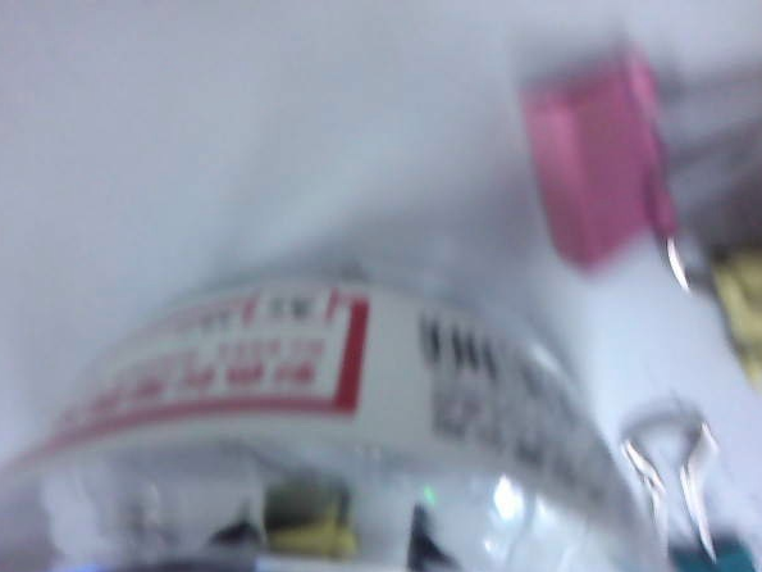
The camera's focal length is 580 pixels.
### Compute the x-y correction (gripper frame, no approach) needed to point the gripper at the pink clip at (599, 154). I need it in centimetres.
right: 3.7 centimeters and up: 5.8 centimeters

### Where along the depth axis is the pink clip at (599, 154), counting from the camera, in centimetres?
7.8 centimeters

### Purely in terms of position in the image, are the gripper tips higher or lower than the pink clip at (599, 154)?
lower

